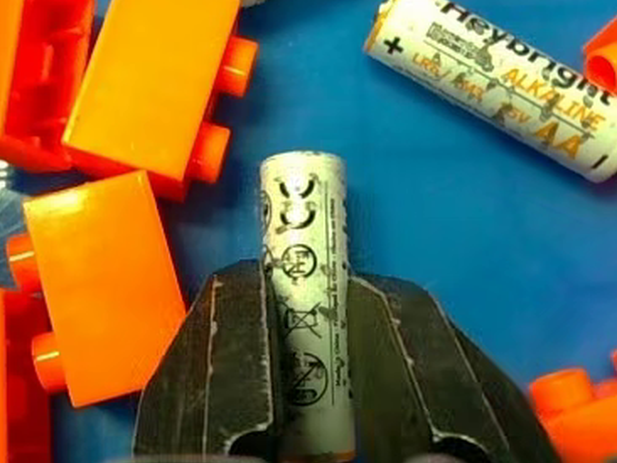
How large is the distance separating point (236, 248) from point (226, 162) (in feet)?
0.048

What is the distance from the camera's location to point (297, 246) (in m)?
0.103

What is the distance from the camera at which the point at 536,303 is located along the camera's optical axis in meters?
0.109

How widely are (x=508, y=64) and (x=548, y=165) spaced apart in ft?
0.066

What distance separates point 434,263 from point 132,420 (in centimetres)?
5.2

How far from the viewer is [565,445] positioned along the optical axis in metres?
0.090

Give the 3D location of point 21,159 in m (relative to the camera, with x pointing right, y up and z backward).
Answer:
(-0.041, 0.010, -0.093)

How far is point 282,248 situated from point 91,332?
33 millimetres

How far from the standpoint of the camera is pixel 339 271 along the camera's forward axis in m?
0.106

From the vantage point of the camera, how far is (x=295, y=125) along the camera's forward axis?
11.0 cm

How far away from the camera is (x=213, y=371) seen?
7.7cm

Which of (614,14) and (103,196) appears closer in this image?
(103,196)

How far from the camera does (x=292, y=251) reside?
10.3 cm

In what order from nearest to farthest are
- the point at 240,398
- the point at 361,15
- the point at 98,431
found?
the point at 240,398 → the point at 98,431 → the point at 361,15

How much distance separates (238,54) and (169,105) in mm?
14

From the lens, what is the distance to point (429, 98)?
4.54 inches

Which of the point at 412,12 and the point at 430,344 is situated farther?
the point at 412,12

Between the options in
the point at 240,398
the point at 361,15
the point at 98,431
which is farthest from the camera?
the point at 361,15

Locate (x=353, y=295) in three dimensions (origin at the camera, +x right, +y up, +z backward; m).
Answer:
(0.007, -0.010, -0.103)

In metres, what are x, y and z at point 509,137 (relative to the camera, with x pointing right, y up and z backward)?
(0.034, 0.016, -0.116)

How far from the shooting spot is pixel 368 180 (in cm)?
11.0

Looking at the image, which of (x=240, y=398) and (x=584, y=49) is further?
(x=584, y=49)

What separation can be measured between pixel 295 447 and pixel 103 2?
0.255 ft
